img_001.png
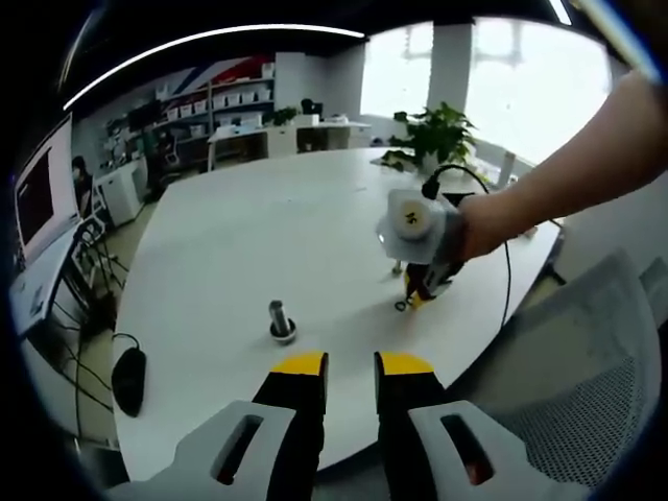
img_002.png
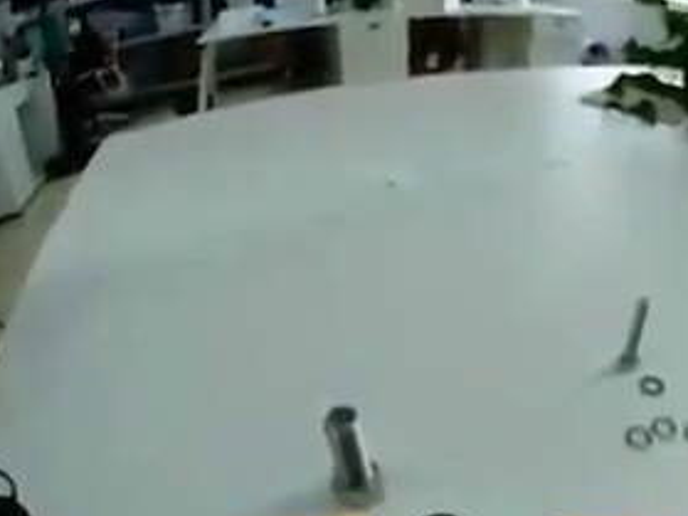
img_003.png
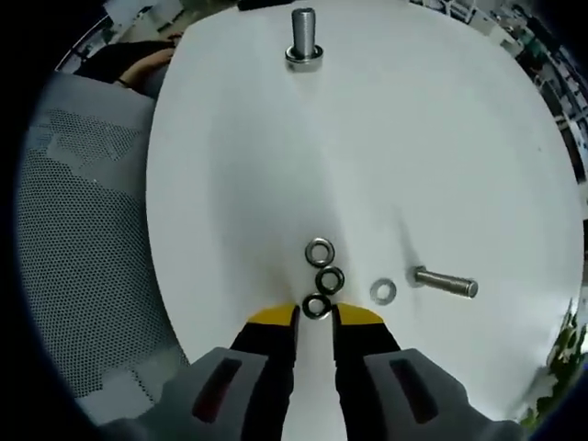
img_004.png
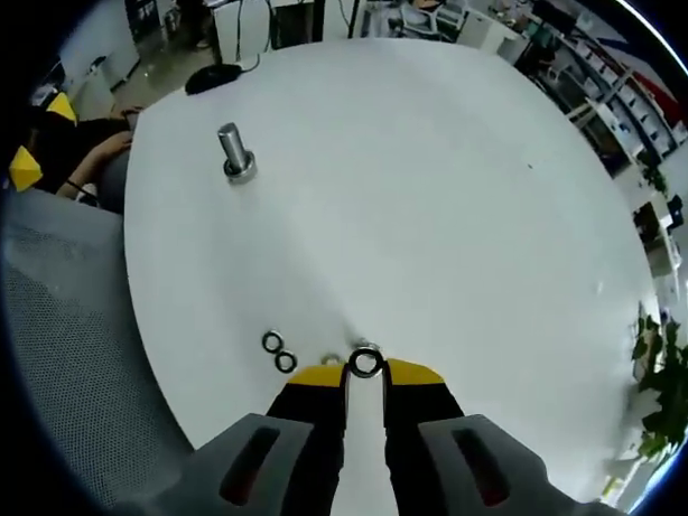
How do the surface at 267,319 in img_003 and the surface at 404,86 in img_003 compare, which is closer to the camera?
the surface at 267,319 in img_003
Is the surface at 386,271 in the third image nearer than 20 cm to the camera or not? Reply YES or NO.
YES
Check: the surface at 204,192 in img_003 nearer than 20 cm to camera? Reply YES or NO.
YES
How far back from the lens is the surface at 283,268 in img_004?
20.7 cm
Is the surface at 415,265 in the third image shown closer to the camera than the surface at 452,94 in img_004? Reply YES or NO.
YES
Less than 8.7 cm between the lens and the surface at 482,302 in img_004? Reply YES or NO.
NO
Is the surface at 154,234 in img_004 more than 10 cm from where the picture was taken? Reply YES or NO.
YES
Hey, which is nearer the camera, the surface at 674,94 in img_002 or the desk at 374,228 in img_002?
the desk at 374,228 in img_002
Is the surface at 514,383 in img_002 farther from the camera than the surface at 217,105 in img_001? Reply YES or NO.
NO
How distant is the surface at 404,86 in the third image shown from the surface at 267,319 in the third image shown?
22.7 cm
